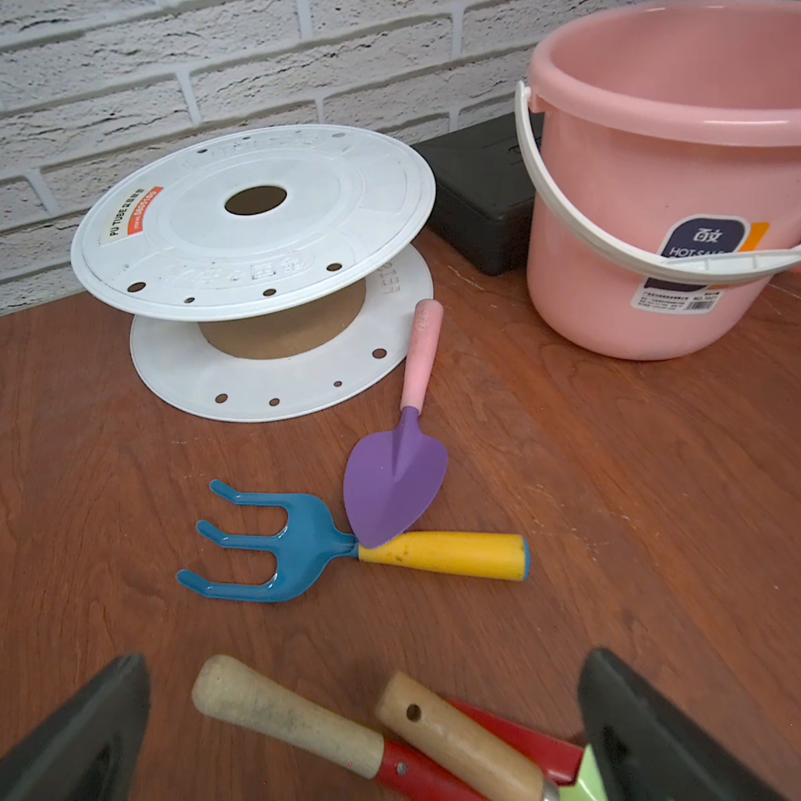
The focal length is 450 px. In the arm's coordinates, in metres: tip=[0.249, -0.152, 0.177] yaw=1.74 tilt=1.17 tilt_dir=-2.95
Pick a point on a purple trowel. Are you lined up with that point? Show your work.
Purple trowel: at (396, 467)
Where the gripper would land, going straight down: (385, 745)
Error right in the image ≈ 0.012 m
Error up in the image ≈ 0.153 m
Image right, in the arm's axes = (cos(yaw), sin(yaw)) = (cos(1.74), sin(1.74)) = (-0.168, 0.986)
Image up, in the arm's axes = (-sin(yaw), cos(yaw)) = (-0.986, -0.168)
Move = error right × image right + error up × image up = 0.012 × (-0.168, 0.986) + 0.153 × (-0.986, -0.168) = (-0.153, -0.014) m
Target = tip + move = (0.249, -0.152) + (-0.153, -0.014) = (0.096, -0.166) m
Distance to move = √((-0.153)² + (-0.014)²) = 0.154 m
Lined up (within 0.02 m)? 0.154 ≥ 0.02, so no
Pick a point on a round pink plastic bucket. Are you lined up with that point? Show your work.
Round pink plastic bucket: at (682, 196)
Where the gripper would land, going straight down: (385, 745)
Error right in the image ≈ 0.176 m
Error up in the image ≈ 0.225 m
Image right, in the arm's axes = (cos(yaw), sin(yaw)) = (cos(1.74), sin(1.74)) = (-0.168, 0.986)
Image up, in the arm's axes = (-sin(yaw), cos(yaw)) = (-0.986, -0.168)
Move = error right × image right + error up × image up = 0.176 × (-0.168, 0.986) + 0.225 × (-0.986, -0.168) = (-0.251, 0.136) m
Target = tip + move = (0.249, -0.152) + (-0.251, 0.136) = (-0.002, -0.016) m
Distance to move = √((-0.251)² + 0.136²) = 0.285 m
Lined up (within 0.02 m)? 0.285 ≥ 0.02, so no
